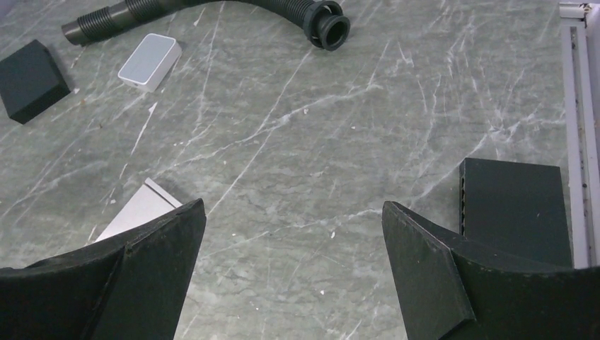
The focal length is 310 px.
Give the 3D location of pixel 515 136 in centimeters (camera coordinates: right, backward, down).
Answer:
(27.1, -39.3, -4.1)

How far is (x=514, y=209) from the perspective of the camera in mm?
335

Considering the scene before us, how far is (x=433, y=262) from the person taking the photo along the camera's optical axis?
0.091 m

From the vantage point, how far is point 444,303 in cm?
8.4

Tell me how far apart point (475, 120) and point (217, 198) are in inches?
14.44

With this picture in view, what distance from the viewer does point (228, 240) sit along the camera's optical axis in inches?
15.73

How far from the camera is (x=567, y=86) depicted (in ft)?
1.337

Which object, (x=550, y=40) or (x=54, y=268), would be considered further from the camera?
(x=550, y=40)

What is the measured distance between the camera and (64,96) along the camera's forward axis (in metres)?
0.560

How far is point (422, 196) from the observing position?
38.2 cm

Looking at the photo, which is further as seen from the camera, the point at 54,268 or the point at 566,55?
the point at 566,55

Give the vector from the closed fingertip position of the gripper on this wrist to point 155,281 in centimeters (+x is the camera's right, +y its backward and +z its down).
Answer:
(-4.4, 4.9, 1.8)

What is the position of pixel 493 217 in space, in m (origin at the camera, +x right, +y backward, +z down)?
(0.207, -0.335, 0.054)

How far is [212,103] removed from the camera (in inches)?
19.48

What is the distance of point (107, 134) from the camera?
0.506m

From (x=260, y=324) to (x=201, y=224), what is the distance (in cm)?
25.9

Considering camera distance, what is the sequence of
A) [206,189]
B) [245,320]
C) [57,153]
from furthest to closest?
[57,153], [206,189], [245,320]

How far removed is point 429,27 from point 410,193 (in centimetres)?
28.2

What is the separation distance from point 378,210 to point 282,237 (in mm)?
126

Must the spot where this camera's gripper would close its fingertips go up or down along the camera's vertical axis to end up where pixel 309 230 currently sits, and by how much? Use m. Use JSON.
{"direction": "down", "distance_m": 0.059}

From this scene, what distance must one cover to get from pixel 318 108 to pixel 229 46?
0.215 m

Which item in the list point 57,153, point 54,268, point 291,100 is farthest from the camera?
point 57,153

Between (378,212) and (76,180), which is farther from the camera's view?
(76,180)

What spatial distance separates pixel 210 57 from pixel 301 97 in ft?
0.632

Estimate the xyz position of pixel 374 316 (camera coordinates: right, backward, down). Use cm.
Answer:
(7.6, -33.8, 16.4)

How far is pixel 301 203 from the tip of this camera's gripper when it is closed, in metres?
0.256

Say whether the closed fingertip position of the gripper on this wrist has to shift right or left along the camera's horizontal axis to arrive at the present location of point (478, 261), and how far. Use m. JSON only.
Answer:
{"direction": "right", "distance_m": 0.046}
